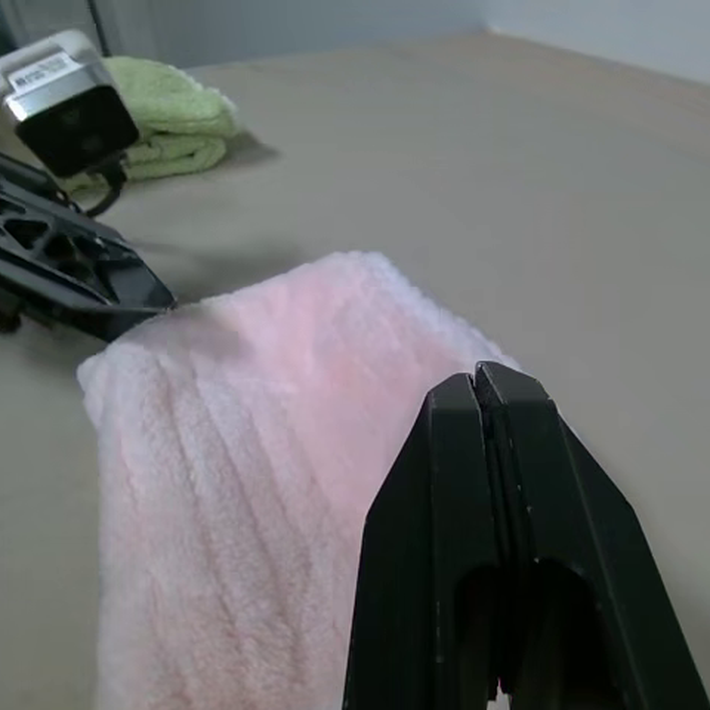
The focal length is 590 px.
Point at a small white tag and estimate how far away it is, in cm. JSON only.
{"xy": [53, 65], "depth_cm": 21.0}
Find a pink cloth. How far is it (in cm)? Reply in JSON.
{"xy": [255, 410], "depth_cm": 19.0}
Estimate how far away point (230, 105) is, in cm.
43.1
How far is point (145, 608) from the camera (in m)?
0.139
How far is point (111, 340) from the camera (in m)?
0.222
